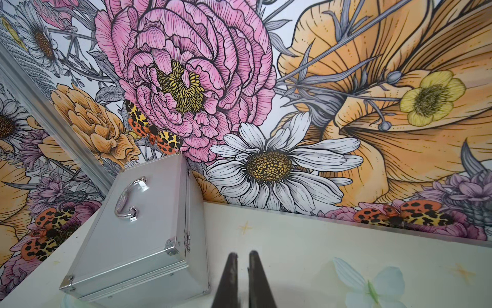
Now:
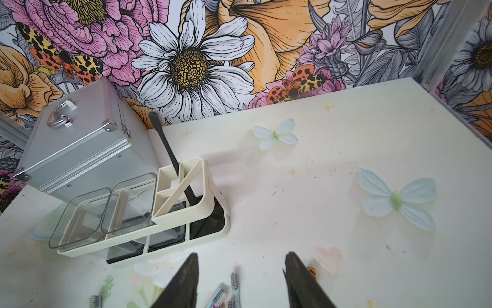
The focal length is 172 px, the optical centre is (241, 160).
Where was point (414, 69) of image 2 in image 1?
out of view
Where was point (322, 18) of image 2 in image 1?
[481, 162]
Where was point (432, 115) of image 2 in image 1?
out of view
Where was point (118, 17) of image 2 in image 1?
[213, 112]
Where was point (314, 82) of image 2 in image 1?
[434, 220]
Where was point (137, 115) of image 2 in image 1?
[198, 186]
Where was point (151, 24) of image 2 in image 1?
[243, 123]
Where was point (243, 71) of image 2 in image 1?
[333, 184]
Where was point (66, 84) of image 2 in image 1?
[146, 147]
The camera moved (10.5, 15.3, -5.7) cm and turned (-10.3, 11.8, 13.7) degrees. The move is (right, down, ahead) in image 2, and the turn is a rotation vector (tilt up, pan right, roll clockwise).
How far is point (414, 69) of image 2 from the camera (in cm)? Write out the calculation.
Same point in image 1: out of view, so can't triangulate
Depth by eye: about 44.2 cm
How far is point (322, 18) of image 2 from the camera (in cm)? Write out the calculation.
Same point in image 1: (481, 162)
Lens distortion: small, but non-square pixels can throw off triangulation
Depth by eye: about 35.7 cm
